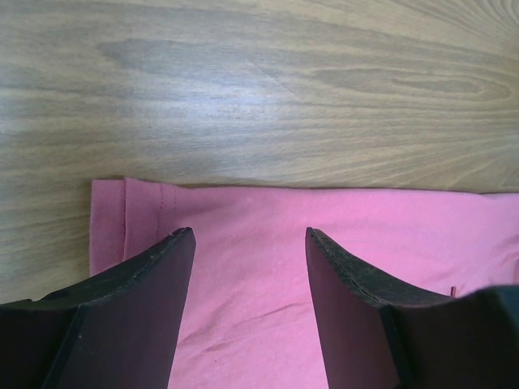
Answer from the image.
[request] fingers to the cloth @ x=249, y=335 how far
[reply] 9.9 cm
